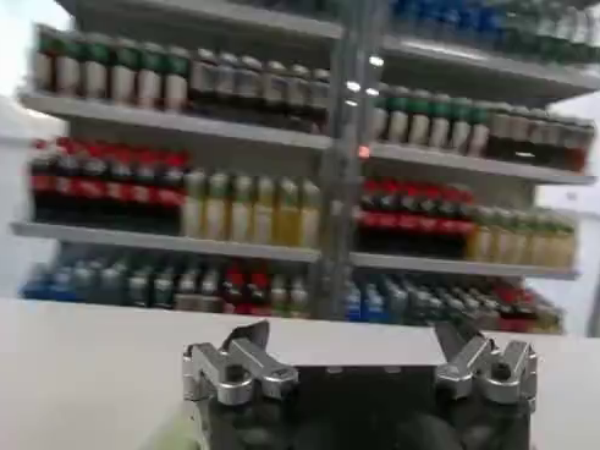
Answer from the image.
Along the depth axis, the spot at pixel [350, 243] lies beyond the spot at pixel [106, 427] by 3 feet.
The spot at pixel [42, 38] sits 4 feet from the camera.
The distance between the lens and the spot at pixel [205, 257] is 5 feet.
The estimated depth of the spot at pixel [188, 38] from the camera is 5 feet.
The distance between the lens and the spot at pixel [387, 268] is 5 feet.
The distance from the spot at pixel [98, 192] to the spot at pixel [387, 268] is 3 feet.
